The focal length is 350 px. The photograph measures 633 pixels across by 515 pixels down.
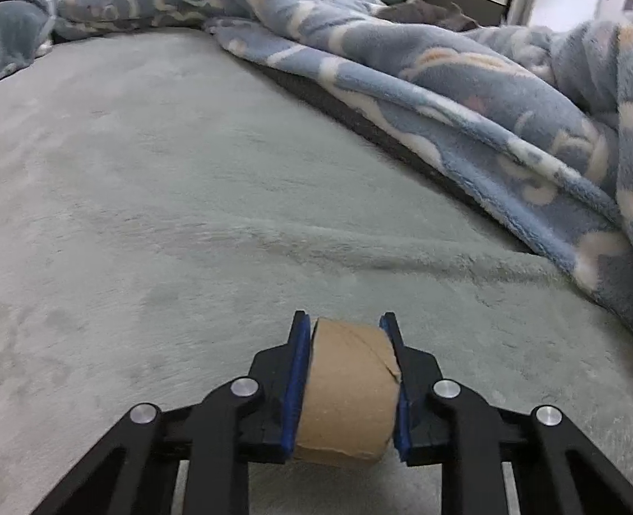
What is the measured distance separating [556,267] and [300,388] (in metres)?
0.191

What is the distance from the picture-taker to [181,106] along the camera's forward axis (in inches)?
11.63

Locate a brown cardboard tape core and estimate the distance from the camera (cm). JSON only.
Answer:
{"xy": [347, 397], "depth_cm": 8.0}

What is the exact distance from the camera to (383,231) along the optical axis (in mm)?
203

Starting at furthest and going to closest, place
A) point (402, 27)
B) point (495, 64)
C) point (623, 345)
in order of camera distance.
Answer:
point (402, 27) > point (495, 64) > point (623, 345)

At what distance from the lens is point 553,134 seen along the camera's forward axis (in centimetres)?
19.5

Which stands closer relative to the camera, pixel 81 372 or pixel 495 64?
pixel 81 372

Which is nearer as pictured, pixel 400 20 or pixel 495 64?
pixel 495 64

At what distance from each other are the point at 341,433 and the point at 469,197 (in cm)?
20.6

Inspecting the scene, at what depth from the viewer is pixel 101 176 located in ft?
0.687

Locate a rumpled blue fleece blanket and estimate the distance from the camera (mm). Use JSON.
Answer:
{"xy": [515, 100], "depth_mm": 213}

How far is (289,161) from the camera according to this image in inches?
9.65

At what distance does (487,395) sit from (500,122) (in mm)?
199

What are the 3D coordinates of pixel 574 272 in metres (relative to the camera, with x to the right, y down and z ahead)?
(0.168, 0.013, 0.180)

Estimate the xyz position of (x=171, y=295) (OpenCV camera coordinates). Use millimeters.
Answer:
(-69, 19, 154)

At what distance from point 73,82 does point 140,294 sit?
0.402m

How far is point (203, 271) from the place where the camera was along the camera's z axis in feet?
0.545

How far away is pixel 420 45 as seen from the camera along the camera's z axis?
0.262 meters

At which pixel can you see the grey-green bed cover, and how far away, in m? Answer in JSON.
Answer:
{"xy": [123, 229], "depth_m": 0.178}

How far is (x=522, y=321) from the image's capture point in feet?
0.537
